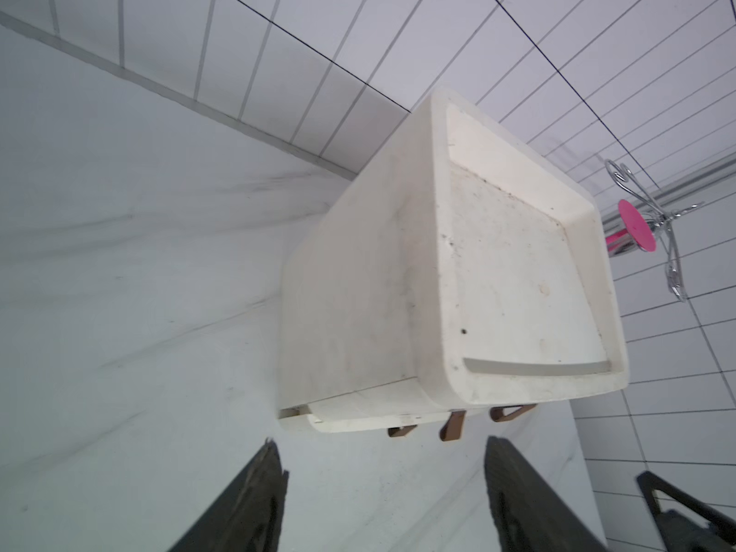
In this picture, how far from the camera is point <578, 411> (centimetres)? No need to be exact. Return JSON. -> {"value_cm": 72}
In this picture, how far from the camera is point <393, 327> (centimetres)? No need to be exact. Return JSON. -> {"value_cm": 20}
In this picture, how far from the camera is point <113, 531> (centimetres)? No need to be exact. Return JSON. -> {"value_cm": 25}
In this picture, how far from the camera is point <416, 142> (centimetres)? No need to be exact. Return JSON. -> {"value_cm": 21}
